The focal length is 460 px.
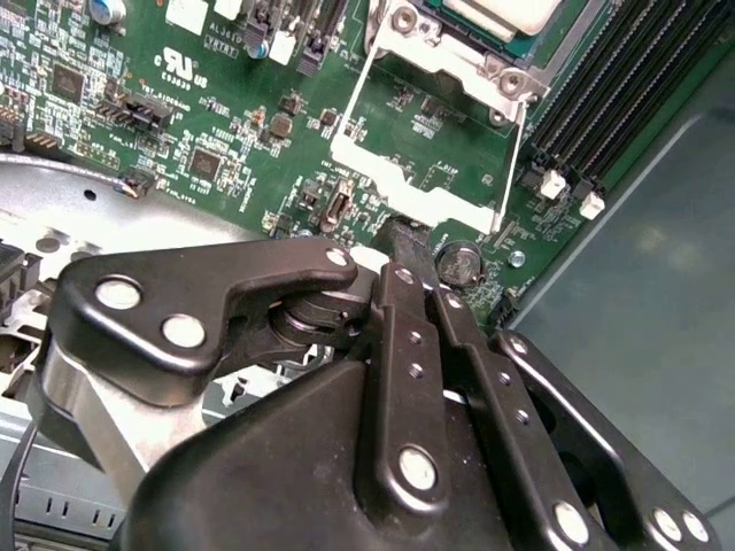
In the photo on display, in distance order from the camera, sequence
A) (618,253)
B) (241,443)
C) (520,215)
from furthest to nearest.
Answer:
(520,215) > (618,253) > (241,443)

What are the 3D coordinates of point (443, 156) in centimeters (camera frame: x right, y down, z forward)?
(3.3, -4.9, 19.2)

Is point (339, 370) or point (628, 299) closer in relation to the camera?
point (339, 370)

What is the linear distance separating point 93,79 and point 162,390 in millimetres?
163

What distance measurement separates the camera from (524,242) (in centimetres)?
21.4

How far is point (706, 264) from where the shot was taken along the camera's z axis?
146 mm

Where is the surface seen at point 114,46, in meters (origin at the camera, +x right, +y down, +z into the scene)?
(-0.095, -0.086, 0.170)

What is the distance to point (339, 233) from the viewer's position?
21.2 centimetres

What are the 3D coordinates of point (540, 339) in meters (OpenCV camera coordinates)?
(0.080, 0.031, 0.209)

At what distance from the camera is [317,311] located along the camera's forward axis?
0.359 ft

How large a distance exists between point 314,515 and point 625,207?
0.187 meters

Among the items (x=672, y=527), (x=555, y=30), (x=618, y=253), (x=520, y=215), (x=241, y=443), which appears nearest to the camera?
(x=241, y=443)

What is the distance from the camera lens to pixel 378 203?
0.668 ft

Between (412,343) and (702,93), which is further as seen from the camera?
(702,93)

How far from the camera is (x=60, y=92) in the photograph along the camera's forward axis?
0.178 m

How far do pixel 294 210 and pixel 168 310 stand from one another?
138 mm

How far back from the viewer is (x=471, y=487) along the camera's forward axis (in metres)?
0.074

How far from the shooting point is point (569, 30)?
0.538 feet

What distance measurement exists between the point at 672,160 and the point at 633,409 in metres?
0.099

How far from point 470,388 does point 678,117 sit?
0.523ft

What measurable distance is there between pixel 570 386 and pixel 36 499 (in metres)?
0.212

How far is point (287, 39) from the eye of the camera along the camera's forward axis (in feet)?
0.501

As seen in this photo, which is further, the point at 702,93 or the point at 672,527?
the point at 702,93
